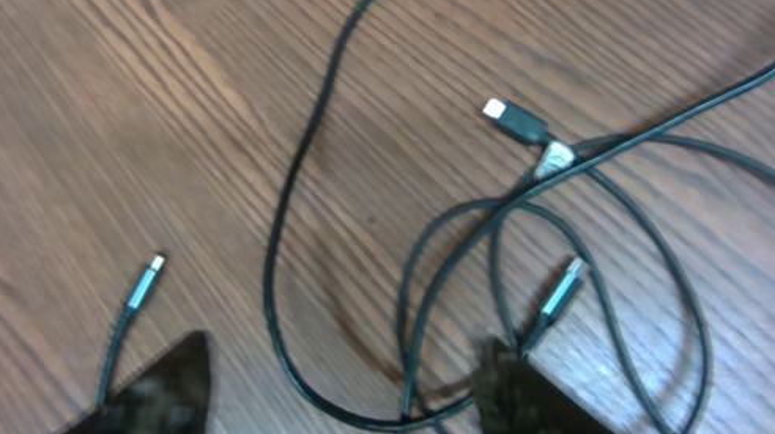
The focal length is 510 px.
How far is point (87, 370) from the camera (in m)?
0.26
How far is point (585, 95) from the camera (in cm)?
23.7
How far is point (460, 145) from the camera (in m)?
0.24
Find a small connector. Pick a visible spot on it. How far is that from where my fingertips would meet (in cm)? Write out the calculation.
Where the fingertips would meet: at (343, 357), depth ≈ 9.5 cm
Small connector: at (515, 121), depth ≈ 23.4 cm
Ahead = object depth − fingertip depth = 23.4 − 9.5 = 13.9 cm
Right of the fingertips ≈ 7.7 cm
Down from the fingertips ≈ -5.9 cm
Straight-line distance = √(ahead² + right² + down²) = √(13.9² + 7.7² + (-5.9)²) = 17.0 cm
